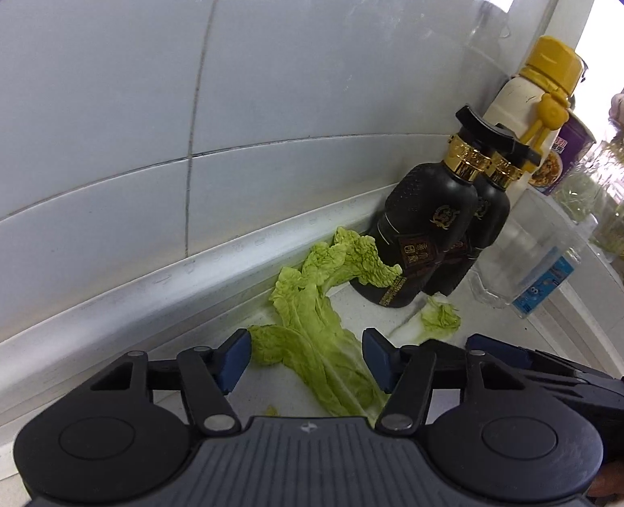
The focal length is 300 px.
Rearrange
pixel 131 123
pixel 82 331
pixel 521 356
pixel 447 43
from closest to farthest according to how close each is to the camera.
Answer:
1. pixel 131 123
2. pixel 82 331
3. pixel 447 43
4. pixel 521 356

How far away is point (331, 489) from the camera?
0.127ft

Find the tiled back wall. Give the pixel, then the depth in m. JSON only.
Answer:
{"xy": [107, 132], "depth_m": 0.062}

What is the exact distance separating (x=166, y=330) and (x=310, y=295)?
86 mm

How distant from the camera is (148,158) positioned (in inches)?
3.09

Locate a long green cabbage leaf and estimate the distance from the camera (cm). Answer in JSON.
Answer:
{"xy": [322, 338], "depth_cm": 16.7}

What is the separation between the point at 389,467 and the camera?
4.3 cm

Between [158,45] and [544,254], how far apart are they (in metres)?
0.332

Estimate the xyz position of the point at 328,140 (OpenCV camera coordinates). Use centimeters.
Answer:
(0.8, -5.4, 13.5)

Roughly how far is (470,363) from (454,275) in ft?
0.542

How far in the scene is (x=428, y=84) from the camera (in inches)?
6.12

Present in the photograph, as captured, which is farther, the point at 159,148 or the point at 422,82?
the point at 422,82

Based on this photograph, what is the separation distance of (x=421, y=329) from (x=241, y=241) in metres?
0.143

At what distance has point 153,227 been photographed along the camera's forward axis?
0.098 meters

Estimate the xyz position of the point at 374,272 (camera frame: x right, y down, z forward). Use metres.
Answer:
(0.043, 0.013, 0.198)

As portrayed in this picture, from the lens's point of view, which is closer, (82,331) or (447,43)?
(82,331)

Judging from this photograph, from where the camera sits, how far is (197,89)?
0.074 m

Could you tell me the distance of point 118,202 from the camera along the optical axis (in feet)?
0.262

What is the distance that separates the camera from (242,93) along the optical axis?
8.6 centimetres
